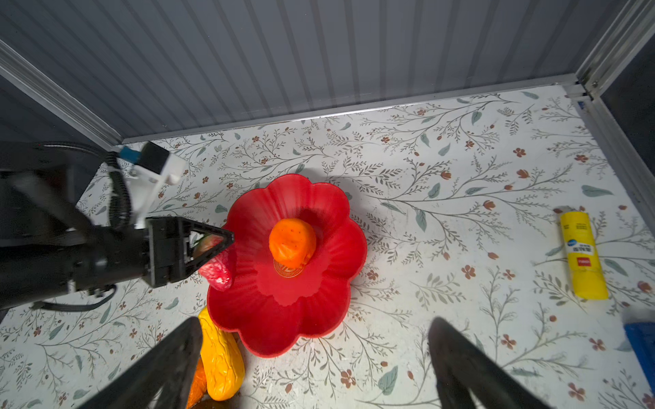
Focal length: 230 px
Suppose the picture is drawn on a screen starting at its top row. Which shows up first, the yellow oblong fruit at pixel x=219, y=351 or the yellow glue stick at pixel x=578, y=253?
the yellow glue stick

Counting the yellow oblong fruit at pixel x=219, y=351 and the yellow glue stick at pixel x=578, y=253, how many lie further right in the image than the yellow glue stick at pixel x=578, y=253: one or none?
none

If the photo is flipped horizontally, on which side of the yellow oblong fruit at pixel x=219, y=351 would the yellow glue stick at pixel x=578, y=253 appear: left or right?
left

